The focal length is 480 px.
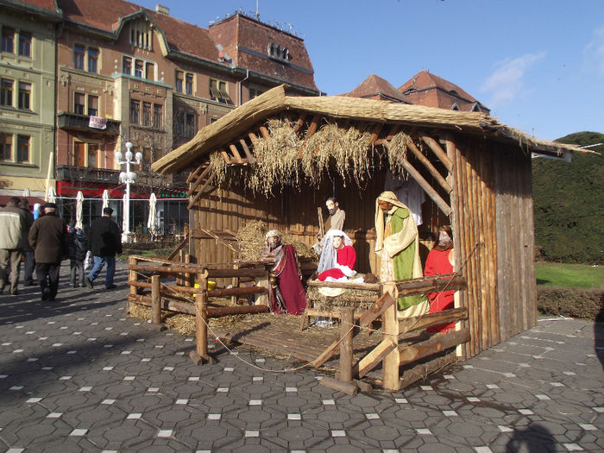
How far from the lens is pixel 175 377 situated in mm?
5176

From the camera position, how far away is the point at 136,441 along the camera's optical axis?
3645 mm

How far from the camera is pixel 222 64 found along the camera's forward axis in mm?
36625

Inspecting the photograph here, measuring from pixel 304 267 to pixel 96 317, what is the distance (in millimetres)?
3806

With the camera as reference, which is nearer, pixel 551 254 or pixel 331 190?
pixel 331 190

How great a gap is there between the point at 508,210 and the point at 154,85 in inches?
1188

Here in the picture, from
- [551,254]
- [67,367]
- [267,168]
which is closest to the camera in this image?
[67,367]

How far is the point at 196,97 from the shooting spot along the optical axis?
117ft

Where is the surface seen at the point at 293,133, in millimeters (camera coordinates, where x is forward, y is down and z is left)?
(7684, -1490, 131)

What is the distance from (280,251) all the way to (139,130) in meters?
26.9

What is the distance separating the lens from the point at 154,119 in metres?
32.9

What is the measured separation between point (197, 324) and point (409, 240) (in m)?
3.07

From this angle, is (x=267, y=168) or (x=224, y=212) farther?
(x=224, y=212)

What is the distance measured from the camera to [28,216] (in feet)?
34.2

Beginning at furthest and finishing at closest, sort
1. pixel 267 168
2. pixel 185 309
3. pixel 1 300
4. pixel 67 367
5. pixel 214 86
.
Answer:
pixel 214 86, pixel 1 300, pixel 267 168, pixel 185 309, pixel 67 367

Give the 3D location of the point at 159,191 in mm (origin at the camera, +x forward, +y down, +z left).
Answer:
(30531, -2247, 9071)

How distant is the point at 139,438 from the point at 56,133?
2962cm

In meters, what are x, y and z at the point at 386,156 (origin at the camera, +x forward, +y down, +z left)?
(8.34, -1.21, -1.46)

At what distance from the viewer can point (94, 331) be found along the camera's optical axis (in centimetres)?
731

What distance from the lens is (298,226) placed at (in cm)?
1145

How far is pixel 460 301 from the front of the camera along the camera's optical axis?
5.83 meters

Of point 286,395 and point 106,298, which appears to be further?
point 106,298

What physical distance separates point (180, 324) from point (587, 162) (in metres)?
12.8
